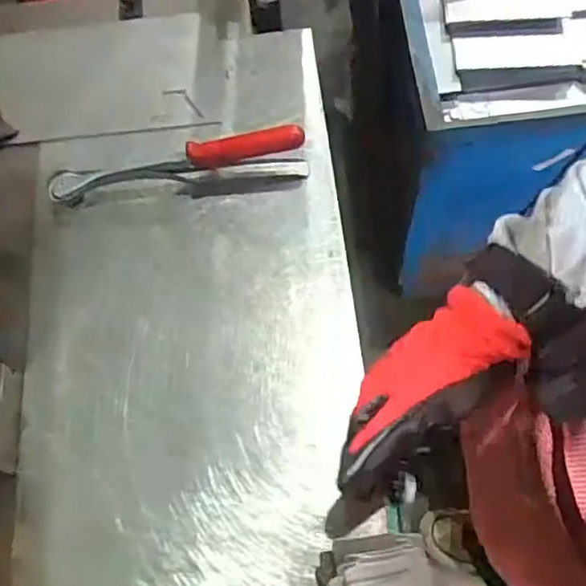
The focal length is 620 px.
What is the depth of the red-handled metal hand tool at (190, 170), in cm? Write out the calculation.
Opposite edges: (47, 181), (301, 147)
Physical size across the line of sight: about 20.9 cm
Apparent size = sqrt((301 - 47)^2 + (181 - 147)^2) = 256 px
Distance = focal length * physical size / apparent size = 620 * 20.9 / 256 = 50.6 cm
